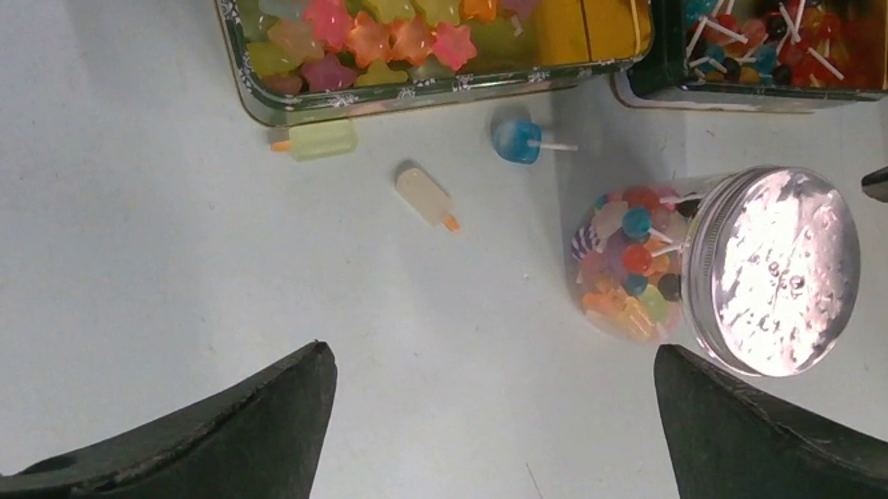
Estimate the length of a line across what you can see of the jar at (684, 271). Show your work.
True size ≈ 12.3 cm
Edge pixels: (576, 271), (859, 271)
Size in pixels = 859 − 576 = 283 px
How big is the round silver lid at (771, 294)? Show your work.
True size ≈ 8.1 cm
Edge pixels: (767, 375), (779, 169)
Size in pixels = √((779 − 767)² + (375 − 169)²) = 206 px
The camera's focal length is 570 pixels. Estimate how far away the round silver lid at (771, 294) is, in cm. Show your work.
Depth = focal length × true size / size in pixels = 570 × 8.1 / 206 = 22.4 cm
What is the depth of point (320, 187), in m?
0.245
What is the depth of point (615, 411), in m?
0.324
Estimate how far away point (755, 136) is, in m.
0.353
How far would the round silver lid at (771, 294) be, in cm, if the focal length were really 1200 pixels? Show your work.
Depth = focal length × true size / size in pixels = 1200 × 8.1 / 206 = 47.2 cm
